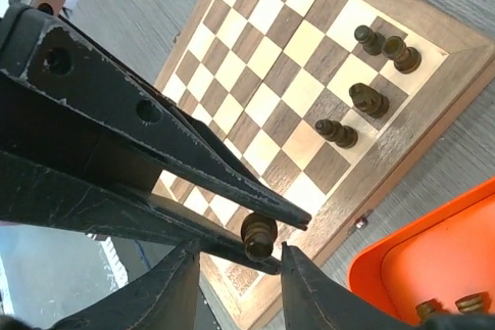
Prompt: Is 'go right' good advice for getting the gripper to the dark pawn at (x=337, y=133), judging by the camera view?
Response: yes

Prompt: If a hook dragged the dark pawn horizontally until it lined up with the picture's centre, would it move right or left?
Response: left

